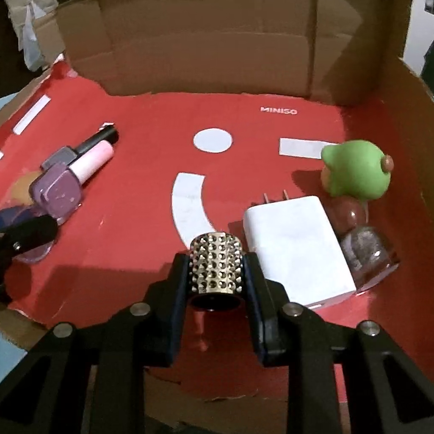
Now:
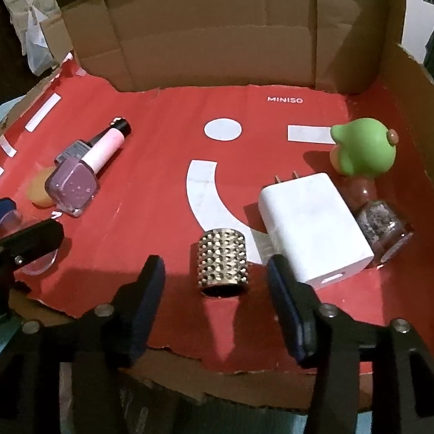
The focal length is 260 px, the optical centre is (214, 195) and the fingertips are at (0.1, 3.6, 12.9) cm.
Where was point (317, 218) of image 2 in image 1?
[301, 243]
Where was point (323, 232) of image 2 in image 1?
[305, 258]
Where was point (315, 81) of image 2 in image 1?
[310, 92]
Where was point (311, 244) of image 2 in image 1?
[292, 270]
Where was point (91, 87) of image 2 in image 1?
[81, 89]
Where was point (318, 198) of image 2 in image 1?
[304, 223]
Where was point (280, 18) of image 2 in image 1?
[277, 26]
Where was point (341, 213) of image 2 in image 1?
[326, 240]
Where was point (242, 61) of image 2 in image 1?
[237, 69]
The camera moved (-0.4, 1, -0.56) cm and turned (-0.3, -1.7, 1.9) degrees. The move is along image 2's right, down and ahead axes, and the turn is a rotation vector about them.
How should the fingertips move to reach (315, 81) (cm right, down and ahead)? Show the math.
Match in image 1: (310, 92)
Lens distortion: too large to triangulate
Depth: about 23.5 cm
Right of the camera: about 10.4 cm
Down from the camera: about -11.7 cm
Offset = (right, down, depth) - fingertips = (10.4, -11.7, 23.5) - (0.1, 3.6, 12.9) = (10.3, -15.3, 10.6) cm
If I closed now, would that point be between the fingertips? no
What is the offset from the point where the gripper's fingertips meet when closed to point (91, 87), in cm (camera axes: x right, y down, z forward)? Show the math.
Match in image 1: (81, 89)
Lens distortion: too large to triangulate
Depth: about 27.3 cm
Right of the camera: about -15.1 cm
Down from the camera: about -13.3 cm
Offset = (right, down, depth) - fingertips = (-15.1, -13.3, 27.3) - (0.1, 3.6, 12.9) = (-15.2, -16.9, 14.4) cm
If I closed now, would that point be between the fingertips? no
